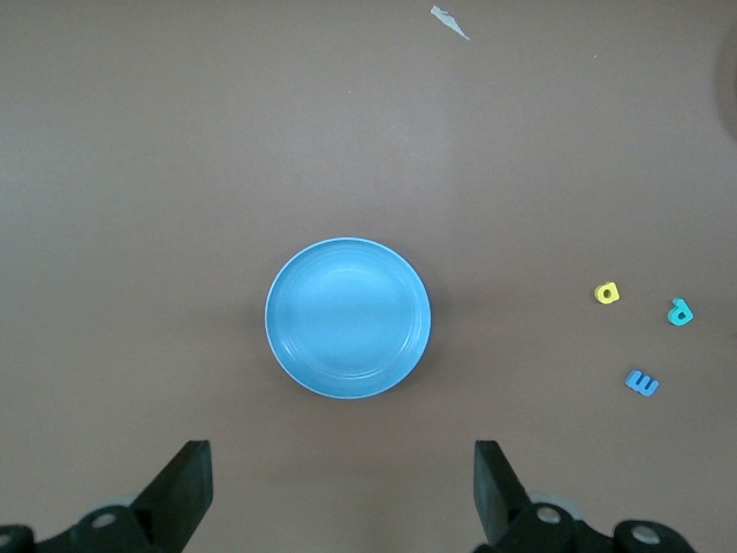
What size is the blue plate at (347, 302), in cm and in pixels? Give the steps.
Actual span ≈ 19.5 cm
Edges: (265, 317), (430, 317)
Span in pixels = 430 − 265 = 165 px
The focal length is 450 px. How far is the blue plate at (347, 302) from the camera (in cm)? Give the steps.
Distance = focal length × actual span ÷ span in pixels = 450 × 19.5 ÷ 165 = 53.2 cm
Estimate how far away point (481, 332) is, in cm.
55.7
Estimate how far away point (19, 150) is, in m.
0.523
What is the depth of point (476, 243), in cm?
54.1
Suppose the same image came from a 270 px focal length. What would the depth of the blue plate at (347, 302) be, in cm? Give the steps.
Distance = focal length × actual span ÷ span in pixels = 270 × 19.5 ÷ 165 = 31.9 cm
